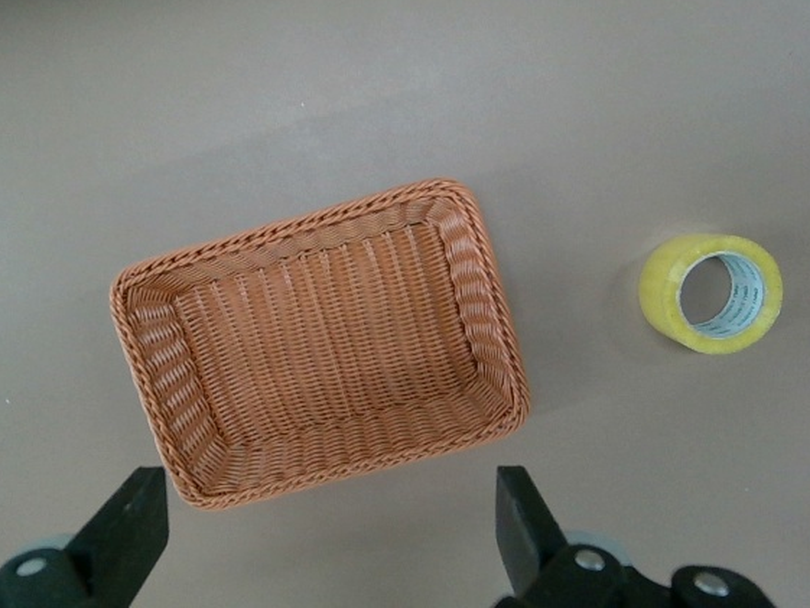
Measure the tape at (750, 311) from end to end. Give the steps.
Actual span ≈ 11.1 cm
Edge pixels: (711, 234), (711, 353)
Span in the image = 353 - 234 = 119 px
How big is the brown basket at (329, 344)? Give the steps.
Actual span ≈ 34.1 cm
Edge pixels: (142, 399), (502, 297)
Span in the image = √((502 - 142)² + (399 - 297)²) = 374 px
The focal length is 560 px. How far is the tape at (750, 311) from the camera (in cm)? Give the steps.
Distance = focal length × actual span / span in the image = 560 × 11.1 / 119 = 52.2 cm
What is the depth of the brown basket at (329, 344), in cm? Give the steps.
Distance = focal length × actual span / span in the image = 560 × 34.1 / 374 = 51.1 cm
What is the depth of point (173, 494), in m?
0.593
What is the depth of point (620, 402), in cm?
56.8
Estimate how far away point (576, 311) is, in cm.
55.8
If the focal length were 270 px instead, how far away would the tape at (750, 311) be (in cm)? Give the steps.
Distance = focal length × actual span / span in the image = 270 × 11.1 / 119 = 25.2 cm
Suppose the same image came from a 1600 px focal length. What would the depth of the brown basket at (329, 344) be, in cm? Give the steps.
Distance = focal length × actual span / span in the image = 1600 × 34.1 / 374 = 145.9 cm
